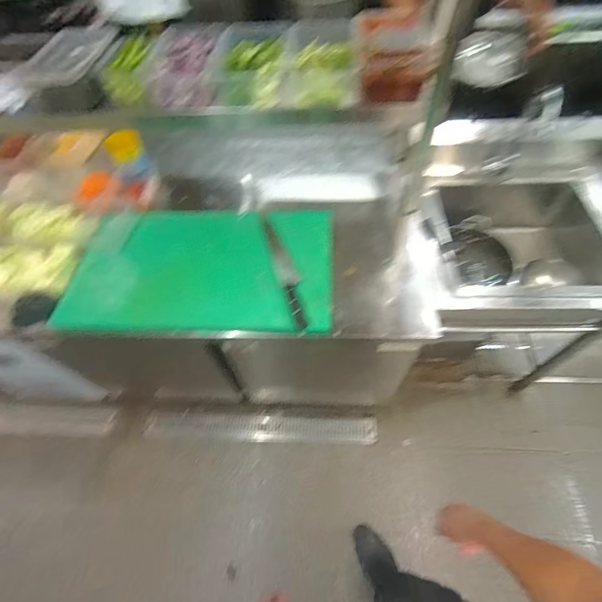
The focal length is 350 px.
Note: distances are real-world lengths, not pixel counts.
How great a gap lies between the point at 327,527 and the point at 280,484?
224 mm

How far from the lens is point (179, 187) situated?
1143 mm

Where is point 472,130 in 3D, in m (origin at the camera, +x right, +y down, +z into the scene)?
(0.580, -0.577, 1.172)

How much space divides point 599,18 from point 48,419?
3496mm

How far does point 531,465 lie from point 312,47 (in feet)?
5.419

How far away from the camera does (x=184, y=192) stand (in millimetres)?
1146

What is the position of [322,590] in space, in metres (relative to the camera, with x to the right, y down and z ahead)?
(0.073, 0.970, 1.160)

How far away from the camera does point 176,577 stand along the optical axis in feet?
3.888

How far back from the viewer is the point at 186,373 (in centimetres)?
167.5

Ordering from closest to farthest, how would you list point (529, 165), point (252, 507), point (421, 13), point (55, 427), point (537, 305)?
point (421, 13) → point (537, 305) → point (529, 165) → point (252, 507) → point (55, 427)

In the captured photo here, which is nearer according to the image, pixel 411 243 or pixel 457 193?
pixel 411 243

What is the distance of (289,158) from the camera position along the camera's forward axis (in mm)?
1191

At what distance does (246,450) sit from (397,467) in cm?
59.8

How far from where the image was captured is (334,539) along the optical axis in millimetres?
1242

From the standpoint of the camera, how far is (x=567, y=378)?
4.724 feet

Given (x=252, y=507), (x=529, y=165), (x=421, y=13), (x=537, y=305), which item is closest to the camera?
(x=421, y=13)

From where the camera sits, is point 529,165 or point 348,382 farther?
point 348,382

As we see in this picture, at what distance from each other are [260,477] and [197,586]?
38.4 centimetres

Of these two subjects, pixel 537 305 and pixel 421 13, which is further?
pixel 537 305

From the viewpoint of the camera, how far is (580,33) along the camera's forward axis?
197.1 centimetres

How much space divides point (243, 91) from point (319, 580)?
1.505 metres

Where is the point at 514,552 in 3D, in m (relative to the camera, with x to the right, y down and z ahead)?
(0.290, 0.342, 0.471)

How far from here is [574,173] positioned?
1069mm
